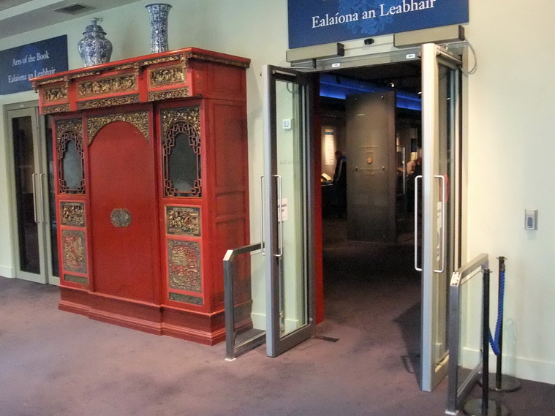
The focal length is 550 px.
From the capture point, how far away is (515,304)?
3.70 m

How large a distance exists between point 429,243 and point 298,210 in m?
1.41

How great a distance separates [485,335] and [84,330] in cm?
342

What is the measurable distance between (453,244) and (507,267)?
0.37m

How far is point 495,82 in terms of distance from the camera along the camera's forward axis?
3647mm

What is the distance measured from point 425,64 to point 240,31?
204 cm

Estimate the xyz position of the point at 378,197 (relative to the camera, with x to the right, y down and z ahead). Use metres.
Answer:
(1.65, -0.17, 9.03)

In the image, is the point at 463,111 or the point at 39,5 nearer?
the point at 463,111

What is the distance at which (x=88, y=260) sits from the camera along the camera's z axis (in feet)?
17.3

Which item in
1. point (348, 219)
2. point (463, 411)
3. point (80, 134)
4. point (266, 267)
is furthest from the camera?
point (348, 219)

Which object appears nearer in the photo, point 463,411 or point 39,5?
point 463,411

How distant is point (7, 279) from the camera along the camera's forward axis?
708 cm

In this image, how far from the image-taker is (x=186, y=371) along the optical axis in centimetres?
395

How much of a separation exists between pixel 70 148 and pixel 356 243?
5.18 m

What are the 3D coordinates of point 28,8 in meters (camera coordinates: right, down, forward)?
(-2.66, -2.14, 5.70)

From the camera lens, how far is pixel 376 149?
8.99 m

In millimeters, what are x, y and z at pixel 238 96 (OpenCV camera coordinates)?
(-332, -954, 4624)

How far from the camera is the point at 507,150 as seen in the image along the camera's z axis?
3646 mm

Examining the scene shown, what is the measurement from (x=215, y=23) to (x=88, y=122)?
1.52 m

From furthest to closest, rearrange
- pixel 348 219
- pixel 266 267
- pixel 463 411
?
1. pixel 348 219
2. pixel 266 267
3. pixel 463 411

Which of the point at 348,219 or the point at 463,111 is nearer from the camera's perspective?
the point at 463,111

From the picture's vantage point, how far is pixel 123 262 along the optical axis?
502 cm

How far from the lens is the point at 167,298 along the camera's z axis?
475 cm
